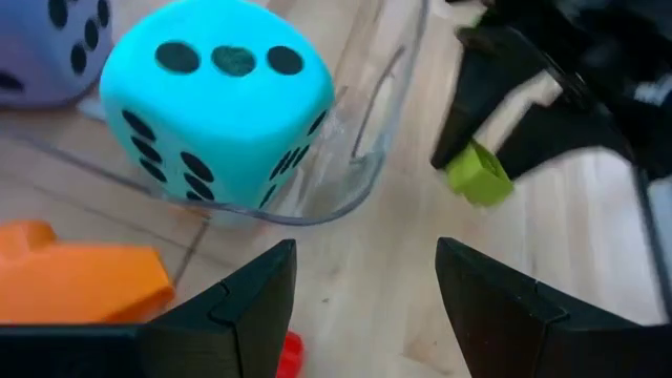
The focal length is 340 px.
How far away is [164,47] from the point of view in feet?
0.432

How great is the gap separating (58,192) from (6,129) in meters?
0.045

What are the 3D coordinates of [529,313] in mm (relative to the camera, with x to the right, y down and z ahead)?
(35, 22, 62)

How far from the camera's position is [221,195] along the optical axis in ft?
0.484

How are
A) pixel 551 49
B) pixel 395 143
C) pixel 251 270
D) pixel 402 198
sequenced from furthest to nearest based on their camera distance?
pixel 395 143 → pixel 402 198 → pixel 551 49 → pixel 251 270

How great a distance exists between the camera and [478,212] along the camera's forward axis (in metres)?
0.261

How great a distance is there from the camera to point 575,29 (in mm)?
158

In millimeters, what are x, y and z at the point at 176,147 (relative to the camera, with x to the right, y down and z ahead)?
(-63, -17, 132)

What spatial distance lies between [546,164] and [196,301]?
7.88 inches

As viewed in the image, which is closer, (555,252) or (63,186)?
(63,186)

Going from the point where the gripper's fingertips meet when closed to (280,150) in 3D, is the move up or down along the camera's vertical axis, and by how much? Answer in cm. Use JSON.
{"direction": "up", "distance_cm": 3.6}

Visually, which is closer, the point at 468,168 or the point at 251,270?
the point at 251,270

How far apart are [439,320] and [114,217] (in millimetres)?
196

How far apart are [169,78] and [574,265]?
310mm

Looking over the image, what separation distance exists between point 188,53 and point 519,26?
5.64 inches

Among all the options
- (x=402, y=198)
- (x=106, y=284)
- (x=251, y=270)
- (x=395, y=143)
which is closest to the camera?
(x=251, y=270)

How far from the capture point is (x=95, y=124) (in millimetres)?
194

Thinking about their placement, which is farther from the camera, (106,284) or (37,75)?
(37,75)

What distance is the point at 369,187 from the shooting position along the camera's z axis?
237 millimetres

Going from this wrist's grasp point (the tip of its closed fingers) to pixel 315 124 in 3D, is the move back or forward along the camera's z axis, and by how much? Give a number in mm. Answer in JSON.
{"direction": "forward", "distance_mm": 46}

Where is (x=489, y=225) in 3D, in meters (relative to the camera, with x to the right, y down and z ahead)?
(0.116, 0.025, 0.259)

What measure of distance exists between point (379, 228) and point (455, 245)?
0.129 meters

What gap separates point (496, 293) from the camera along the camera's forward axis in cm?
7.2

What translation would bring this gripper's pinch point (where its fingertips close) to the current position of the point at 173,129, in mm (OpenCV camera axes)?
(-71, -42, 14)

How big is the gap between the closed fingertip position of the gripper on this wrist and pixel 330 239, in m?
0.103

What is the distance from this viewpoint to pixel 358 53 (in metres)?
0.293

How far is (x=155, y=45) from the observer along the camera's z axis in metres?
0.131
